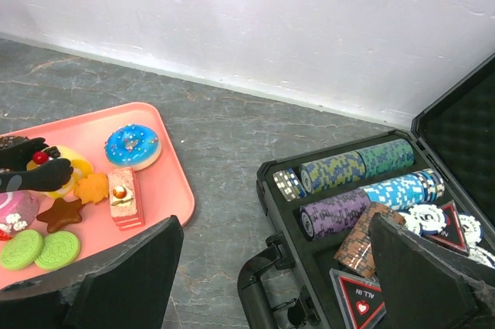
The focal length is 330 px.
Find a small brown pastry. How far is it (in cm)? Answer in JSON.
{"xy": [62, 215], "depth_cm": 37.1}
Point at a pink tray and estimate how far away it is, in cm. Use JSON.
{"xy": [81, 132], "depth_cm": 45.3}
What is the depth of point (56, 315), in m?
0.065
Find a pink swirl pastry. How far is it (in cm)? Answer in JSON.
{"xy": [6, 211], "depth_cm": 34.5}
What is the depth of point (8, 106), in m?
0.475
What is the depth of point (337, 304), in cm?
31.0
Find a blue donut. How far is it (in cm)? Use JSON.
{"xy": [133, 142], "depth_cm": 41.6}
